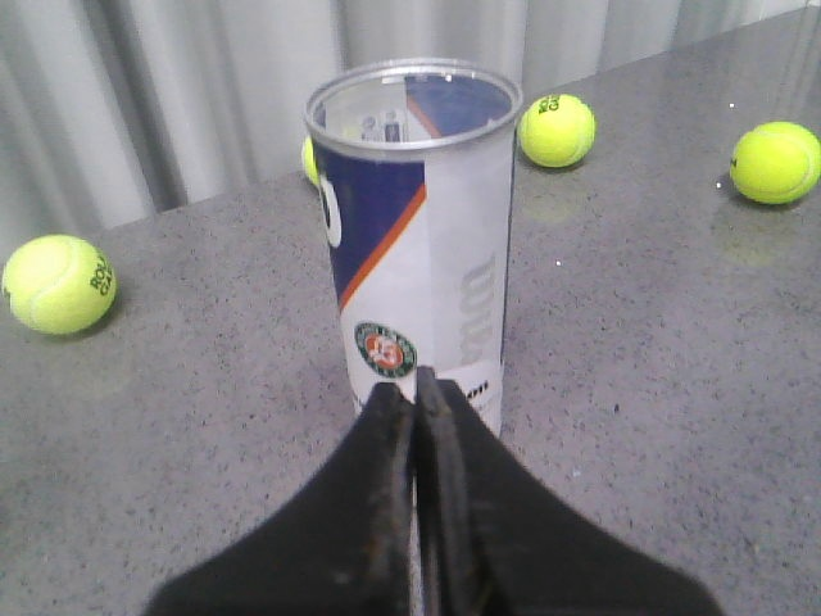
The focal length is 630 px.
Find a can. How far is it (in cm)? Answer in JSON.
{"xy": [420, 256], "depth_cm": 21.5}
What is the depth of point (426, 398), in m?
0.107
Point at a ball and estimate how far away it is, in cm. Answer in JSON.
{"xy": [58, 279], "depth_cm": 39.9}
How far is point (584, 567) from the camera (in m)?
0.061
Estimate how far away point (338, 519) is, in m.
0.071
